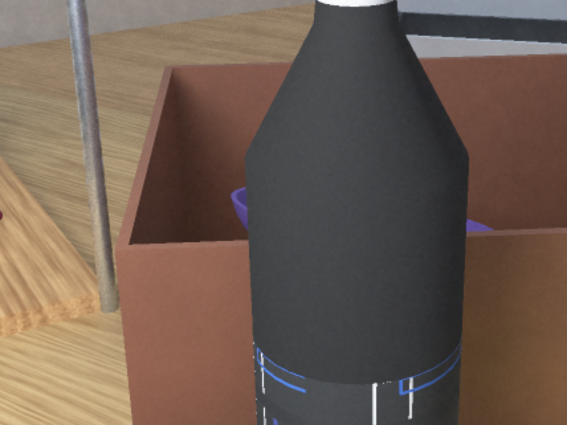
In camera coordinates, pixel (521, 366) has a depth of 51.9 centimeters.
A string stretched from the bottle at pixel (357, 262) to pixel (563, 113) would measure 44.0 centimeters.
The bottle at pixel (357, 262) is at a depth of 38.6 centimeters.
